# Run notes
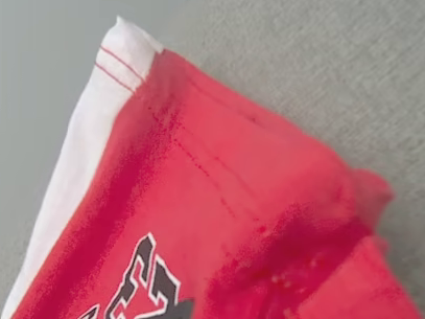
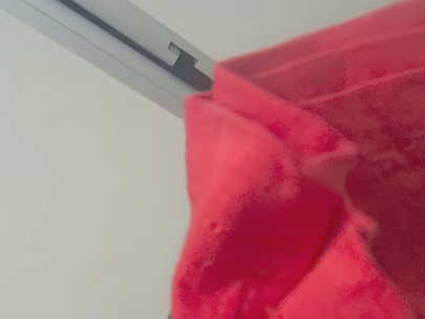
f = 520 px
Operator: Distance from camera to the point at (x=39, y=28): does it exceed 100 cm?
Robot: no
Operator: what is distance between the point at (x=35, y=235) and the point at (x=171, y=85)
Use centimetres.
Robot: 25.9
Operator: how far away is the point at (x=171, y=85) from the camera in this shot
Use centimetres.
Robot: 60.6
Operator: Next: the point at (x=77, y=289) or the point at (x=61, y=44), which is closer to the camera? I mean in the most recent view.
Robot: point at (x=61, y=44)
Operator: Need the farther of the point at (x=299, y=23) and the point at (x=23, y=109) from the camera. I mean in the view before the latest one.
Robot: point at (x=23, y=109)
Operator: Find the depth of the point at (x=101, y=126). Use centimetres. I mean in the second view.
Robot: 61.4
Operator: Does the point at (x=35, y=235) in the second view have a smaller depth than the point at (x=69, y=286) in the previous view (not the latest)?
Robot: no
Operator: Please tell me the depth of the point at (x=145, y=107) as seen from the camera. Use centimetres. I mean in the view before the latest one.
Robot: 17.3
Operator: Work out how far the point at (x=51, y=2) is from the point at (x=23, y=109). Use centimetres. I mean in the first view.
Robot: 12.2
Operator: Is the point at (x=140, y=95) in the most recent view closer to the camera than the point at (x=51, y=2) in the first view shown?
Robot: no
